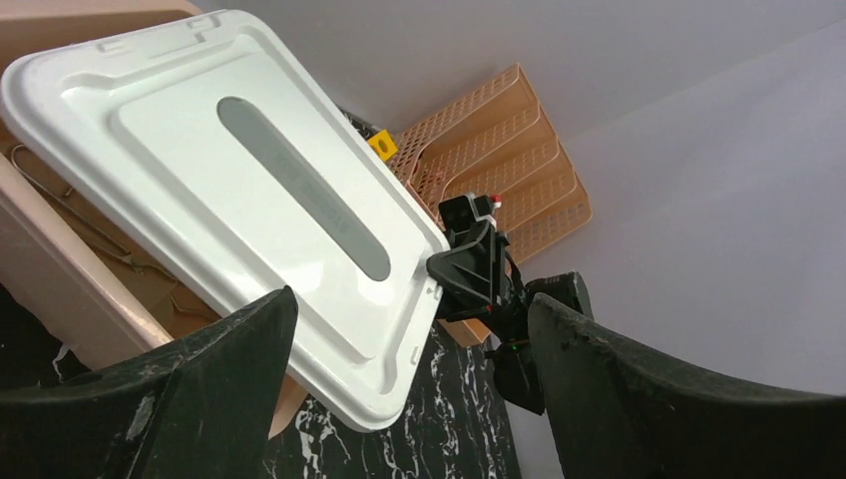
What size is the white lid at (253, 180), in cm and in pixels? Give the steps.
Actual span ≈ 27.8 cm
Edge pixels: (96, 41), (427, 334)
Span in pixels = √((427 - 96)² + (334 - 41)²) = 442 px
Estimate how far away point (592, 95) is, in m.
0.876
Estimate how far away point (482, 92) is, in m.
0.770
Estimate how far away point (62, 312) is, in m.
0.272
